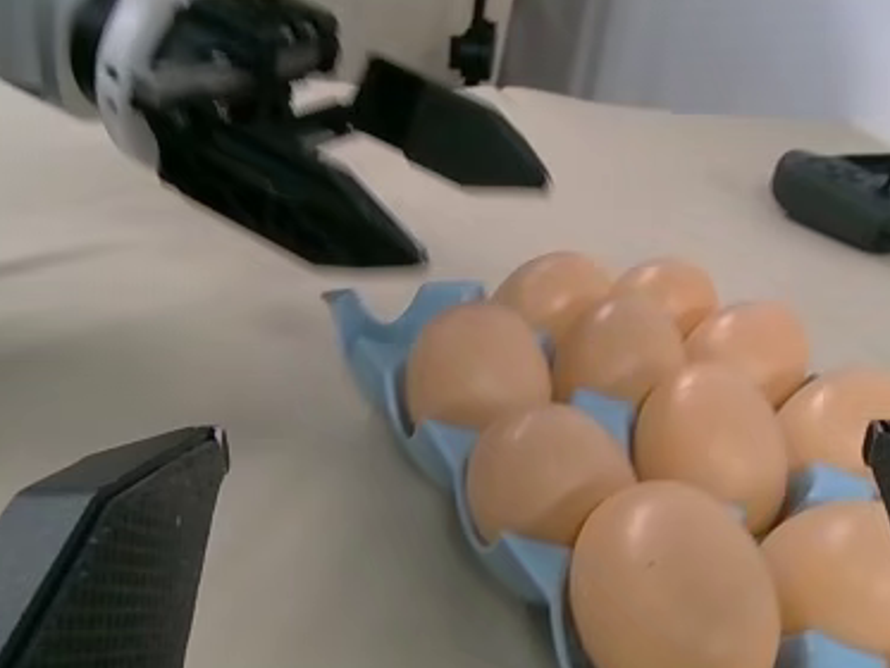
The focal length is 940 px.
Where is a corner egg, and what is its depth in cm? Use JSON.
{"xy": [478, 368], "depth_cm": 25.8}
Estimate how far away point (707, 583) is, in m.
0.186
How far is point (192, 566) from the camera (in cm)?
9.1
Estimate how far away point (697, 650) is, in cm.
18.1
